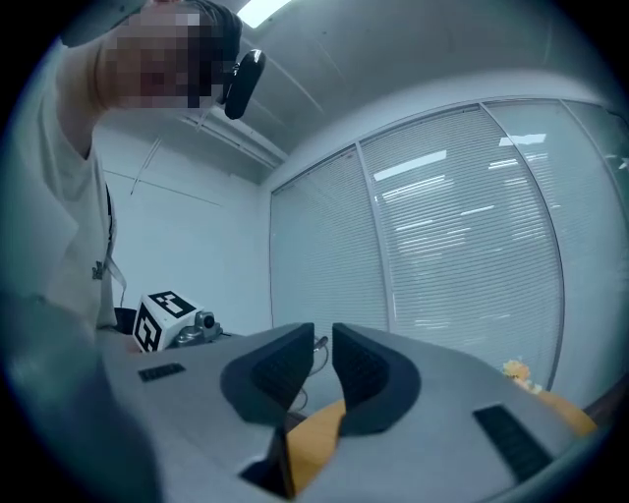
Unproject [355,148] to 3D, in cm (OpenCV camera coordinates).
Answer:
(31.4, -84.8, 107.3)

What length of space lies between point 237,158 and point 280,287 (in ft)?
5.820

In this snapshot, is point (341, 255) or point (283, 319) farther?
point (283, 319)

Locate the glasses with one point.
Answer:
(317, 342)

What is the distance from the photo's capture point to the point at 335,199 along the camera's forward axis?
1111mm

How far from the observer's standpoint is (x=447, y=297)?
0.604 m

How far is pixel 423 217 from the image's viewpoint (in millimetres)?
737

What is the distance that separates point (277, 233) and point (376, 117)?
142.0cm

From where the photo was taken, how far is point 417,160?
77.8cm

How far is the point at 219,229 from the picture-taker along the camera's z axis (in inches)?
51.95

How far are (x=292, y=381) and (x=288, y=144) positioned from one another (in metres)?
2.146

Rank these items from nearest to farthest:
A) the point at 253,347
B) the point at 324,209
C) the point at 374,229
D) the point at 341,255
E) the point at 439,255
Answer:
the point at 253,347 → the point at 439,255 → the point at 374,229 → the point at 341,255 → the point at 324,209

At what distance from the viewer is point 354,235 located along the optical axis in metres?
0.976

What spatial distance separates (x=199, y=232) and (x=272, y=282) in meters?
0.847

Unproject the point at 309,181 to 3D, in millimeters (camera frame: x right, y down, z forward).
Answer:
(-80, -653, 1319)

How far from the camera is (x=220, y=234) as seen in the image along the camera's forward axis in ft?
4.328

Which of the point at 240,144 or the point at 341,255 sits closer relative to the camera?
the point at 341,255

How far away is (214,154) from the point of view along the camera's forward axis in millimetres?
1398
